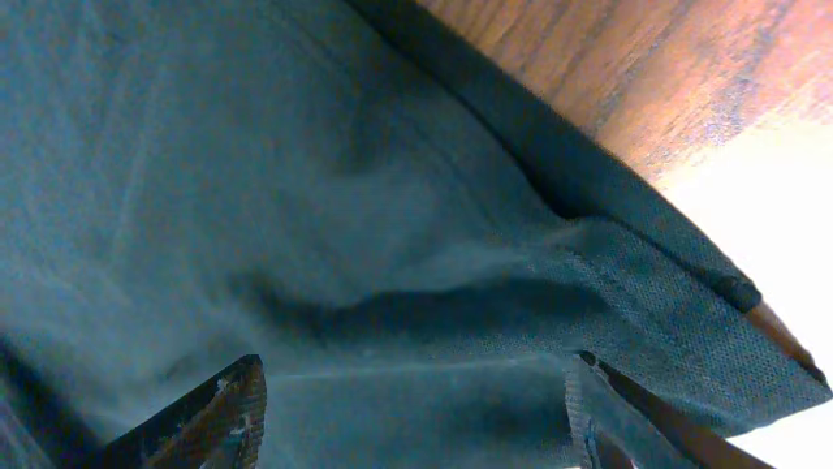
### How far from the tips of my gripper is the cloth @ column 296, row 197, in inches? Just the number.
3.2

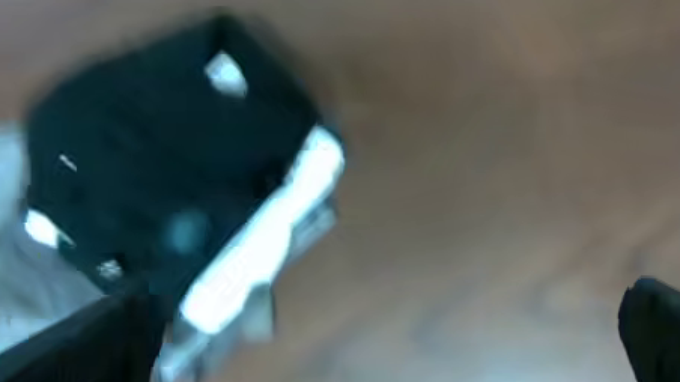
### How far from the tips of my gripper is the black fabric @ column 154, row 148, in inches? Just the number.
13.4

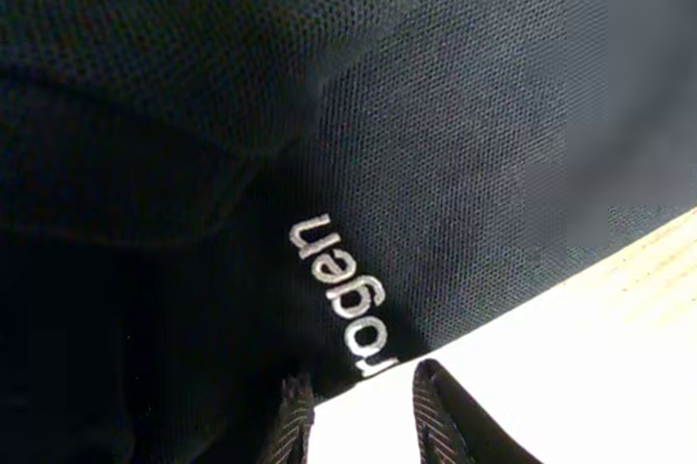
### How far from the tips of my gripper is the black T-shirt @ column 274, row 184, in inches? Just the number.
1.9

